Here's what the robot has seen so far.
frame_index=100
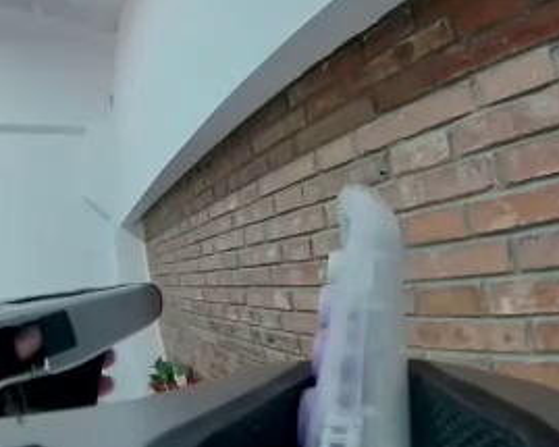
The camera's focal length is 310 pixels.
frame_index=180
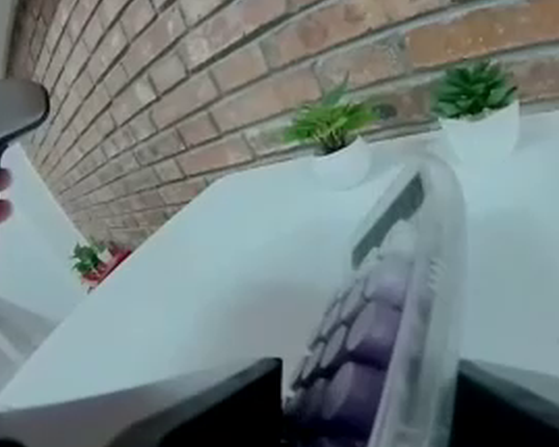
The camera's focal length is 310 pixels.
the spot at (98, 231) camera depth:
152 centimetres.
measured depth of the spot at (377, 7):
28 centimetres.
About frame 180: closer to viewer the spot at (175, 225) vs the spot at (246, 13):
The spot at (246, 13).
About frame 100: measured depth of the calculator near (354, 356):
9 centimetres.
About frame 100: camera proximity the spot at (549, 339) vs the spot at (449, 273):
The spot at (549, 339).
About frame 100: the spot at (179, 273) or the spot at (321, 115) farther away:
The spot at (179, 273).
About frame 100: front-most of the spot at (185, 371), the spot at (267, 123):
The spot at (267, 123).
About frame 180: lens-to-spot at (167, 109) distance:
60 centimetres.
